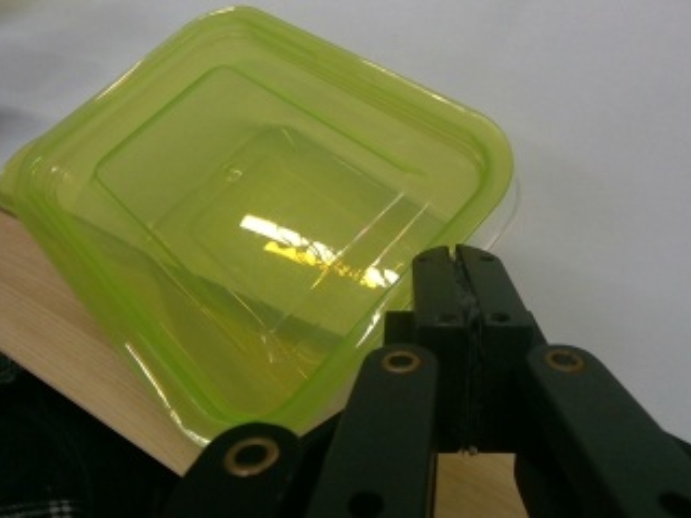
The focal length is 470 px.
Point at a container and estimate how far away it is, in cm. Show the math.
Location: (258, 206)
Edge pixels: (113, 331), (418, 87)
Apparent size = √((418 − 113)² + (331 − 87)²) = 391 px
Actual size ≈ 16.4 cm
Depth = focal length × actual size ÷ apparent size = 470 × 16.4 ÷ 391 = 19.7 cm
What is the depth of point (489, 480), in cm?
14.5
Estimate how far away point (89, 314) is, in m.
0.199
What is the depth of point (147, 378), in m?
0.174
